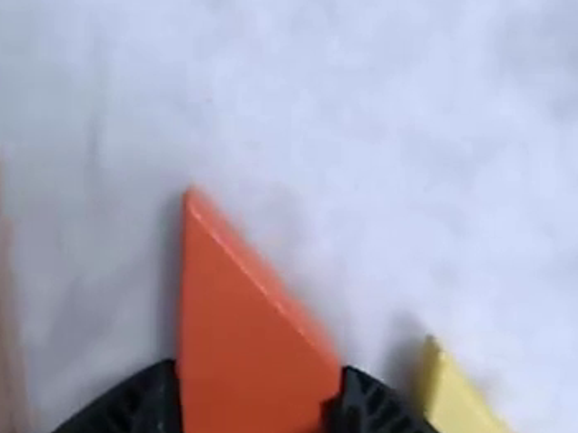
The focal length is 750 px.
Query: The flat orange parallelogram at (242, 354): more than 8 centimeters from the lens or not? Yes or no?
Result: Yes.
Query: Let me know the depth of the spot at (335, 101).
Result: 11.4 centimeters.
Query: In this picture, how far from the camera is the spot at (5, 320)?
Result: 12.0 centimeters.
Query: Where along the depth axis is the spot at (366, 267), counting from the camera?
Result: 12.0 centimeters.
